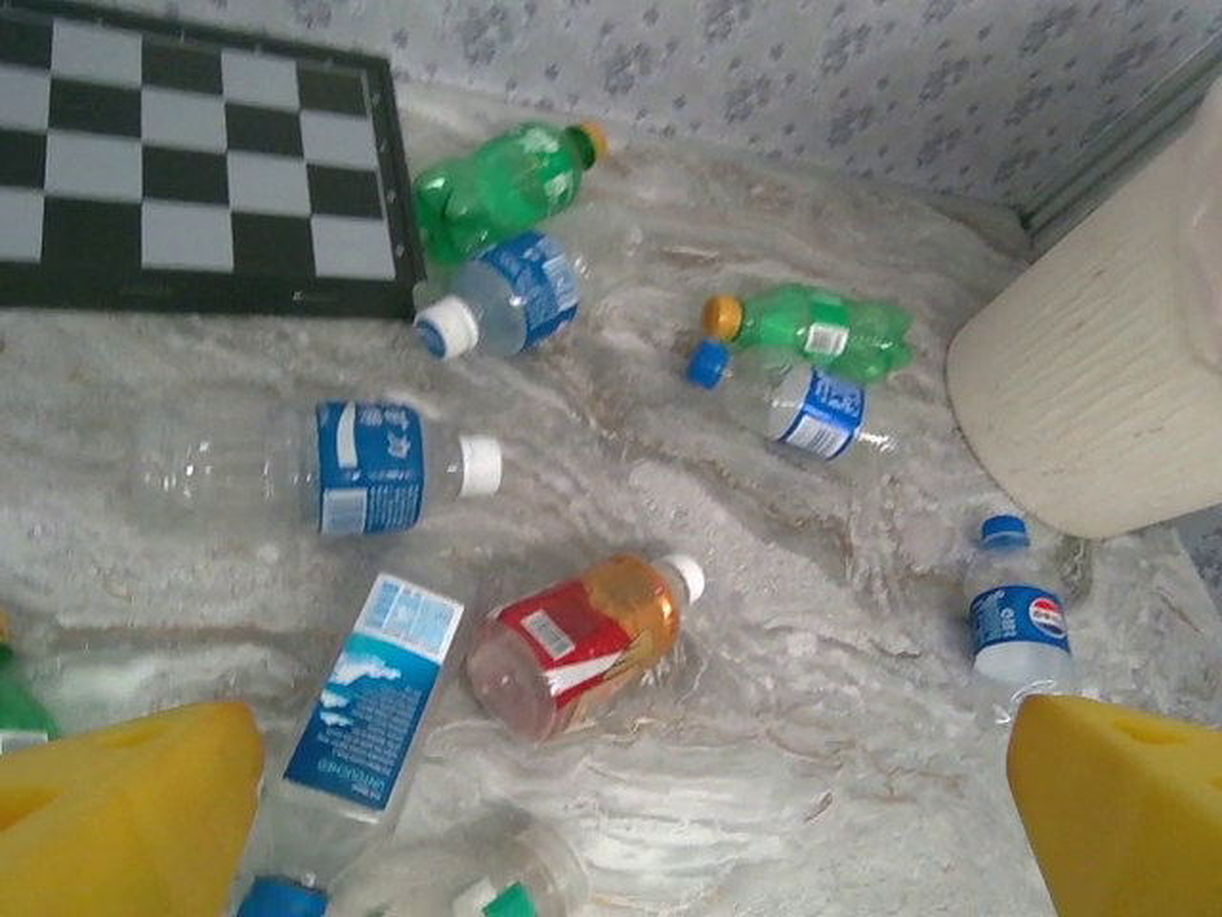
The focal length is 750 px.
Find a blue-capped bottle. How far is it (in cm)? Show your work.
Position in the image: (1020, 639)
Endpoints: (970, 626), (1061, 607)
Size in the image = sqrt((1061 - 970)**2 + (626 - 607)**2) = 93 px
Actual size ~ 5.7 cm
Distance = focal length * actual size / size in the image = 750 * 5.7 / 93 = 46.0 cm
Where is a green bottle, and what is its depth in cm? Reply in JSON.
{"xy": [478, 201], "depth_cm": 44.7}
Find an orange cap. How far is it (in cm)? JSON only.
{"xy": [722, 310], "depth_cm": 50.3}
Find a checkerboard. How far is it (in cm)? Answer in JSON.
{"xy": [188, 167], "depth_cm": 39.1}
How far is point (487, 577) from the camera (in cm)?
40.1
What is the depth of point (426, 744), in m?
0.354
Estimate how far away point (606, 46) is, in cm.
57.5
